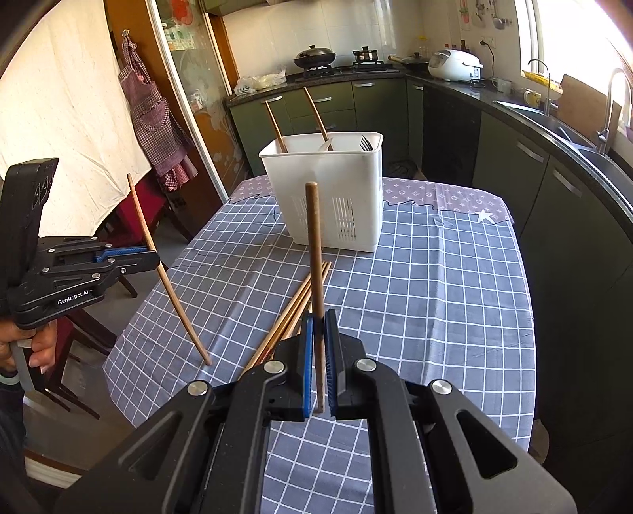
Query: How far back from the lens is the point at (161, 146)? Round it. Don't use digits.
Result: Ninety-nine centimetres.
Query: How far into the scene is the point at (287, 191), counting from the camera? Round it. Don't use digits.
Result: Thirty centimetres.
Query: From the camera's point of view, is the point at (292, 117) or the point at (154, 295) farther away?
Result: The point at (292, 117).
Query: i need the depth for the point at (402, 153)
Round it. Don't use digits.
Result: One hundred seventy-six centimetres.
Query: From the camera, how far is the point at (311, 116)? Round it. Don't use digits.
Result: One hundred fifty-one centimetres.
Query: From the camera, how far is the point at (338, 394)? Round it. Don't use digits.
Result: Seven centimetres.
